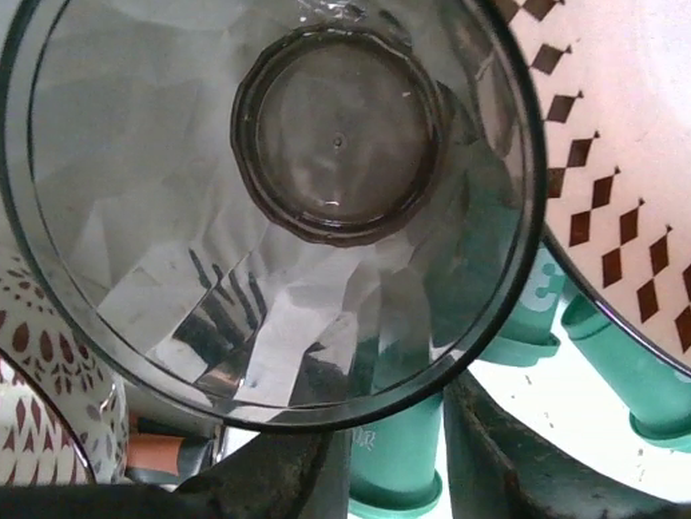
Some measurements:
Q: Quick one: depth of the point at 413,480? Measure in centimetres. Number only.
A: 12.8
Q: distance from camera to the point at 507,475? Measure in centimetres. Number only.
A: 6.5
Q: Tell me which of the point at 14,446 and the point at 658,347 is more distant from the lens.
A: point at 14,446
